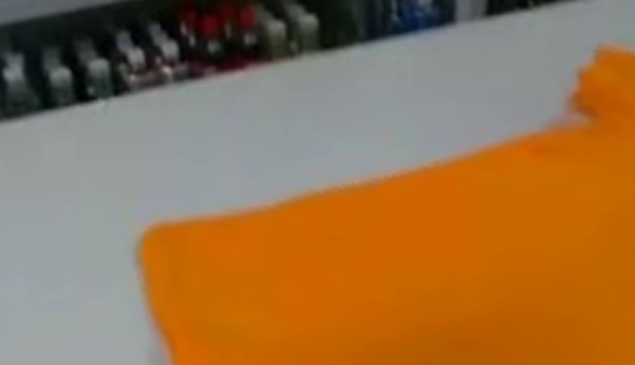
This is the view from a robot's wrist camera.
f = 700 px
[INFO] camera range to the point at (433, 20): 60.5 inches
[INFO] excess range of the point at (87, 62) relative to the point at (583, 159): 32.6 inches
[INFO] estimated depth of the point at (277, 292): 14.9 inches
